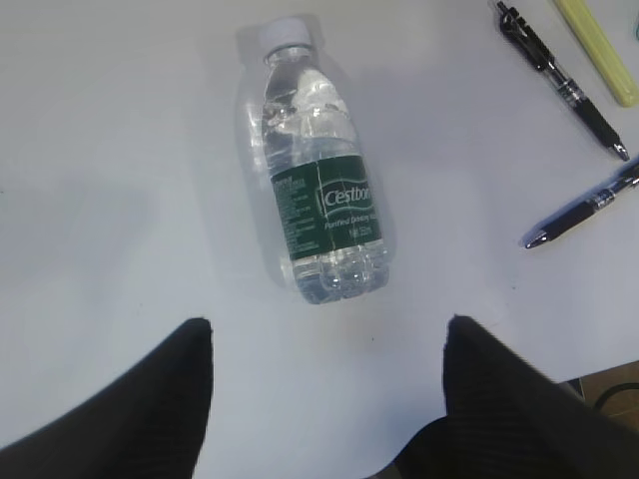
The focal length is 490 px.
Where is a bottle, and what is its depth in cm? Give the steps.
Position in the image: (337, 253)
Edges: (268, 169), (358, 147)
Apparent size = √((358 - 268)² + (169 - 147)²) = 93 px
True size ≈ 5.7 cm
Depth = focal length × true size / apparent size = 490 × 5.7 / 93 = 30.0 cm
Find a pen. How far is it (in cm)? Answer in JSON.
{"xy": [513, 25], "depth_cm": 35.2}
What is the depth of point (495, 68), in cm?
35.6
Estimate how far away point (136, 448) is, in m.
0.07
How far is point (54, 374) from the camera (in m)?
0.32
